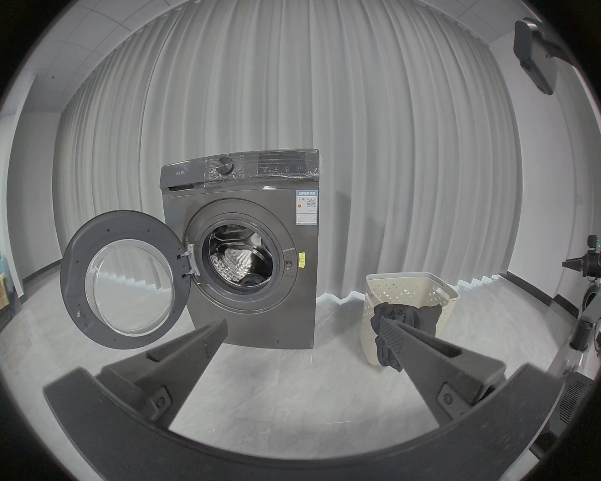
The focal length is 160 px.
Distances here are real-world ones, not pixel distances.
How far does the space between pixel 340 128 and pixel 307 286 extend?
0.88 metres

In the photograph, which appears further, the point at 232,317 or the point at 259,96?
the point at 259,96

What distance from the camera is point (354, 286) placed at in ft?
3.69

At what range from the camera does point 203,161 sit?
1.545ft

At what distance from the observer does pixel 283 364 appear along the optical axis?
0.62 meters

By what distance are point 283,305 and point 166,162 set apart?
3.769 ft

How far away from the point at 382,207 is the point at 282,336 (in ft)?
2.89

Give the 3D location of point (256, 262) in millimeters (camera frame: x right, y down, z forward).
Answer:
(-240, 125, 881)

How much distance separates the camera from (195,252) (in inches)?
22.32

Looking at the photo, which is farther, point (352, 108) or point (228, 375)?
point (352, 108)

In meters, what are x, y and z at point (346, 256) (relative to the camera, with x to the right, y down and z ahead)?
(0.288, 0.098, 0.984)

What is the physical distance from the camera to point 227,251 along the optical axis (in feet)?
2.90

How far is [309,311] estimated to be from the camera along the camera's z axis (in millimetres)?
618

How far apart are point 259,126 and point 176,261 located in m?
0.89

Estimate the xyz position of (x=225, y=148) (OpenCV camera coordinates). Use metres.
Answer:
(-0.468, -0.576, 0.883)

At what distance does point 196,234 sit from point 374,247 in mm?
976

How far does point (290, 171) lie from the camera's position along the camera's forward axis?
0.47m

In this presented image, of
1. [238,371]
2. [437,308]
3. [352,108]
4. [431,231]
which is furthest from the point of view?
[431,231]

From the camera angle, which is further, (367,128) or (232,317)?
(367,128)

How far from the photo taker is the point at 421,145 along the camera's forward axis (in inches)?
30.55

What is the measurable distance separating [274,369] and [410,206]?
1.16 metres

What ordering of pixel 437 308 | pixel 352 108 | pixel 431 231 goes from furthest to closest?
pixel 431 231, pixel 352 108, pixel 437 308

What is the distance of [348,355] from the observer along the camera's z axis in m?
0.65
